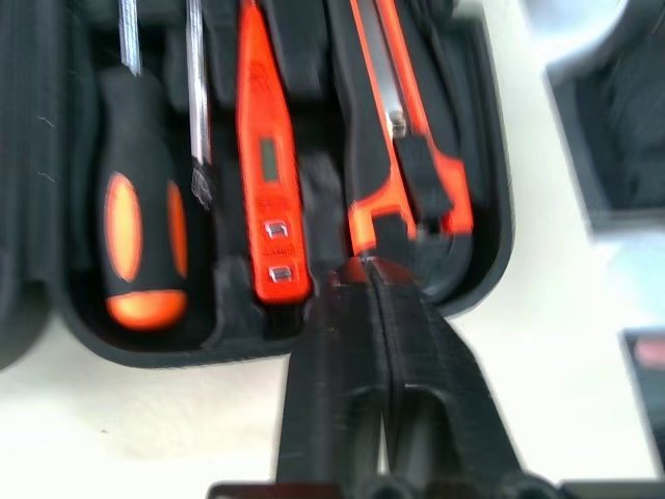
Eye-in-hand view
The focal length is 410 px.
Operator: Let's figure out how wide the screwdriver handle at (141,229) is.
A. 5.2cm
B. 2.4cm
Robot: B
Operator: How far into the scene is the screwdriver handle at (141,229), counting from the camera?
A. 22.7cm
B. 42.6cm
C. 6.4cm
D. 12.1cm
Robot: D
